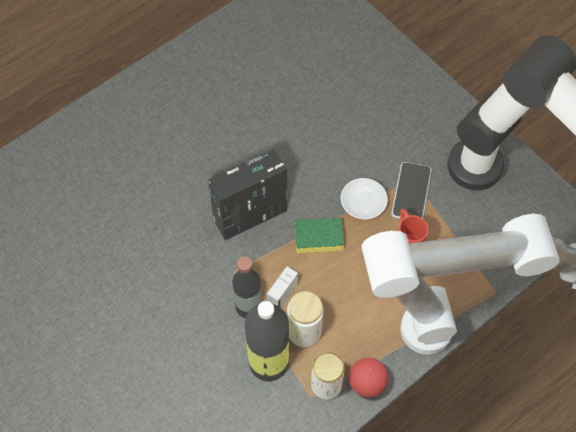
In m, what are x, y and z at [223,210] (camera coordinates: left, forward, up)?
(0.142, 2.141, 0.013)

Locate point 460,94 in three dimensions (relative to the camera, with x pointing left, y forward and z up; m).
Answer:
(-0.436, 2.459, 0.306)

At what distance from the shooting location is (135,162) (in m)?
2.369

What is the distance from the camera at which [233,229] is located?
2246mm

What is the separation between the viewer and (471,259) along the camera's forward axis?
6.019 feet

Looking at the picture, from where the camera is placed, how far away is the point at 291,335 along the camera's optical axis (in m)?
2.118

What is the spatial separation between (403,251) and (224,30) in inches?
40.51

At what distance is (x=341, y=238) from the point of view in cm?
223.7

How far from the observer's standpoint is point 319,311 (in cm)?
202.6

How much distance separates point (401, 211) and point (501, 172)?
280 millimetres

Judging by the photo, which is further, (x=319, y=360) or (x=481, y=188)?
(x=481, y=188)

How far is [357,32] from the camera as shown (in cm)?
255.0

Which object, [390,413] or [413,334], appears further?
[390,413]

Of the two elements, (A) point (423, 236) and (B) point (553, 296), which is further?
(B) point (553, 296)

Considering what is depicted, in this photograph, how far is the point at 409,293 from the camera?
1861 millimetres

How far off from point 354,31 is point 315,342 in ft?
2.862

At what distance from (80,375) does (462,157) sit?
1.012 meters

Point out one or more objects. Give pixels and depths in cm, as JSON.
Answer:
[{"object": "bowl", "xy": [364, 198], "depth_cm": 231.7}, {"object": "bottle", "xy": [267, 341], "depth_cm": 190.2}]
